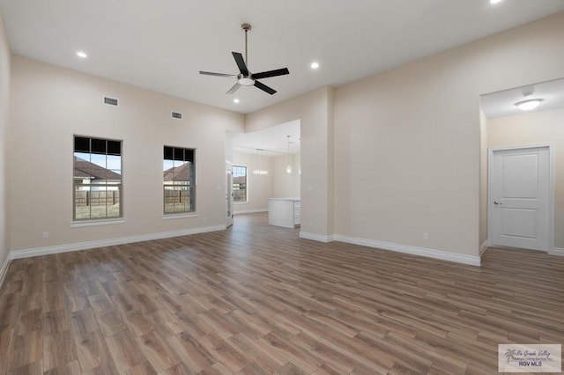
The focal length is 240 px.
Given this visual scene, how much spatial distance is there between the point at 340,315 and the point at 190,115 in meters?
6.28

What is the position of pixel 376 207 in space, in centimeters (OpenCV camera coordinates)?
(203, 42, 520)

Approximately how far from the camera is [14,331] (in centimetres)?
217

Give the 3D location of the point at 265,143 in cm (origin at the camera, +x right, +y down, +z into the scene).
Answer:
(-67, -182, 994)

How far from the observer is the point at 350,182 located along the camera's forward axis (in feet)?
18.5

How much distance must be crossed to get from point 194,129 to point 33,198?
3.65 meters

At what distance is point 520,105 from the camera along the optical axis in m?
4.27

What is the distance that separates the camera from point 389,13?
11.1ft

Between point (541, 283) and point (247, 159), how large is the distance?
11001mm

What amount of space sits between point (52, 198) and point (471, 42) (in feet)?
26.6

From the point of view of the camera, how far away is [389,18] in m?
3.48

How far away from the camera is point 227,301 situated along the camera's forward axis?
2.74 meters

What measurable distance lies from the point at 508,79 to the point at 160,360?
558 centimetres

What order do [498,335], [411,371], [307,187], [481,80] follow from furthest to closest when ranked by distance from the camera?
[307,187]
[481,80]
[498,335]
[411,371]

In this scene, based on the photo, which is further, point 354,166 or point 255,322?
point 354,166

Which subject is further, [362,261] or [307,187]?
[307,187]

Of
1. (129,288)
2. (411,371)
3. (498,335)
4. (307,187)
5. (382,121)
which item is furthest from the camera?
(307,187)

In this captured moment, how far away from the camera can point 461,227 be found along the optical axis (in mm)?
4117

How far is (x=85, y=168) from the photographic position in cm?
532

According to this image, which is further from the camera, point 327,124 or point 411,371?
point 327,124

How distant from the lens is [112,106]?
5488 mm

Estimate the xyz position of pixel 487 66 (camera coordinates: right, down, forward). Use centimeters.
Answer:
(327, -193, 386)

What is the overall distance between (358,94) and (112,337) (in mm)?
5772
